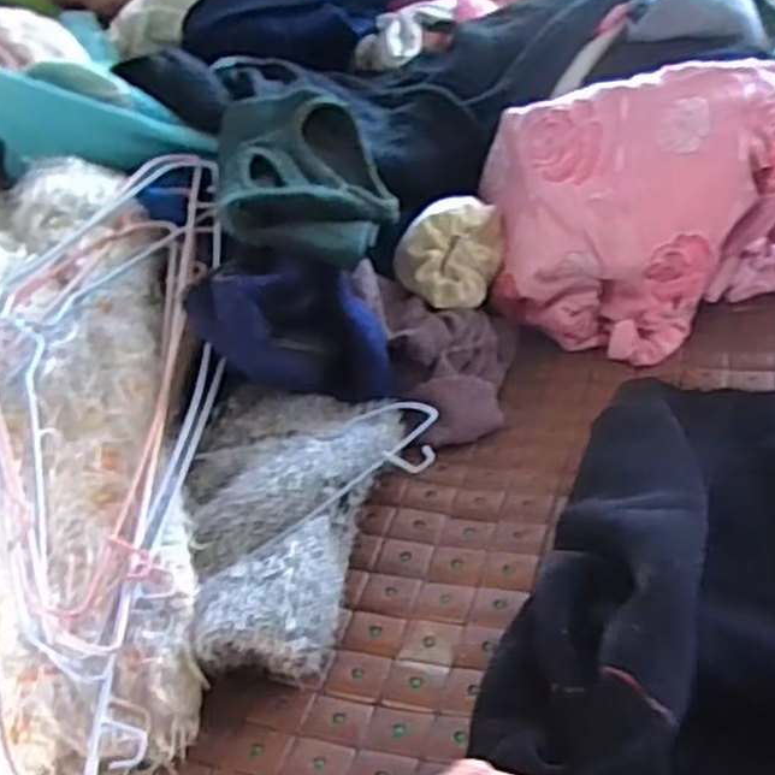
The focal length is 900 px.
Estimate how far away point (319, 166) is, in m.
0.677
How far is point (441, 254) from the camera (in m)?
0.748
